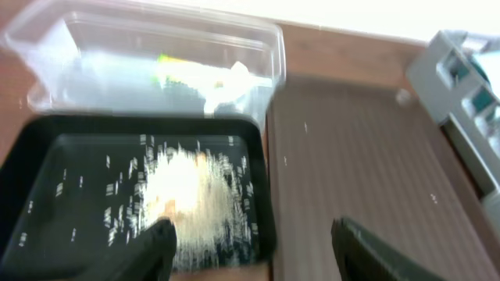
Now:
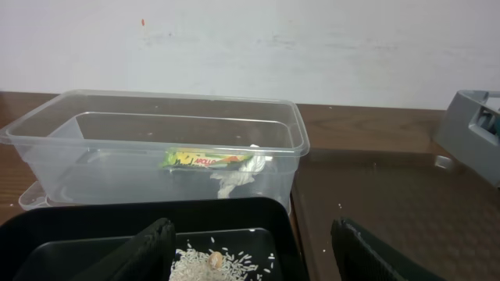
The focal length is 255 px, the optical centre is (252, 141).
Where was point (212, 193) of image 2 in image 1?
[198, 105]
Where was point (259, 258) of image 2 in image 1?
[234, 159]
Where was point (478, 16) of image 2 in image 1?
out of view
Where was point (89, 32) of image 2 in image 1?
out of view
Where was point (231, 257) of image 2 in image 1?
[212, 157]
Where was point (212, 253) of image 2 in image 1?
[197, 152]
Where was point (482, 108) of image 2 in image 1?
[453, 51]
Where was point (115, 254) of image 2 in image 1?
on the gripper
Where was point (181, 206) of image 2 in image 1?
[173, 116]
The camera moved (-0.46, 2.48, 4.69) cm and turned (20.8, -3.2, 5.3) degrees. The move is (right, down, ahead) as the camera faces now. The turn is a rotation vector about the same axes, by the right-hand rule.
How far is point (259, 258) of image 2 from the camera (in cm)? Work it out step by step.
In image 1: (234, 159)
Lens distortion: small
Corrected for the turn = (234, 159) rotated by (-20.8, 3.2, -5.3) degrees = (254, 260)
Disparity in x = 254 - 259 = -5 px, too small to triangulate
Depth ≈ 26.0 cm
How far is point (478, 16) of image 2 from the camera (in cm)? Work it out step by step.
In image 1: out of view, so can't triangulate
Depth ≈ 53.6 cm
